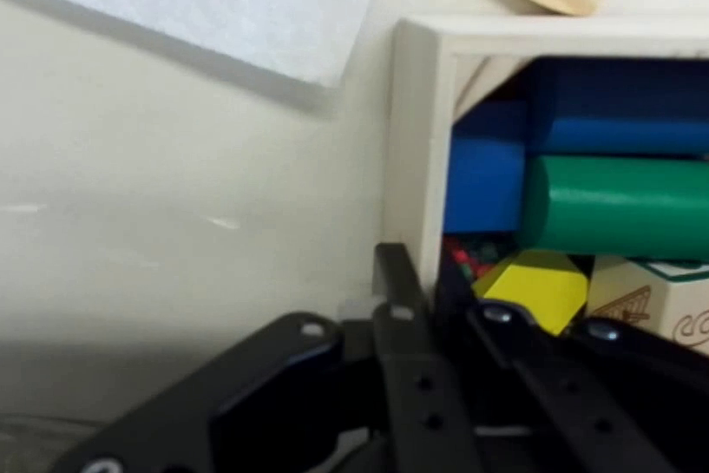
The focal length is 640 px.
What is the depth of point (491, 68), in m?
0.142
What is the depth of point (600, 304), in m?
0.183
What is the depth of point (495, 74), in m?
0.144
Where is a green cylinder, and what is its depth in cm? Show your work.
Position in the image: (612, 206)
Endpoints: (640, 256), (644, 159)
Span in the image = √((644 - 640)² + (256 - 159)²) = 97 px
Actual span ≈ 2.5 cm
Distance = focal length · actual span / span in the image = 640 · 2.5 / 97 = 16.5 cm
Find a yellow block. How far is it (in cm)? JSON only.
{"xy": [538, 281], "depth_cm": 18.4}
